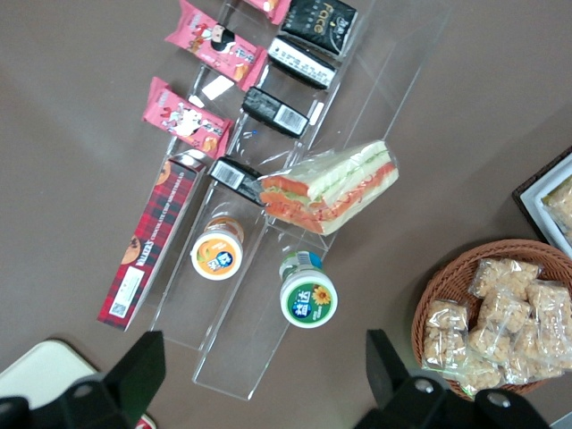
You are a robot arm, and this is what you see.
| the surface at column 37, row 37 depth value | 46.6 centimetres |
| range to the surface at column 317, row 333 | 59.6 centimetres |
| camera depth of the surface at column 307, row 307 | 32.7 centimetres |
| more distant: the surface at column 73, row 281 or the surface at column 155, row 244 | the surface at column 73, row 281 |
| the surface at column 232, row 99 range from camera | 49.7 centimetres |
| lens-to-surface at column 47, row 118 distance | 49.1 centimetres |
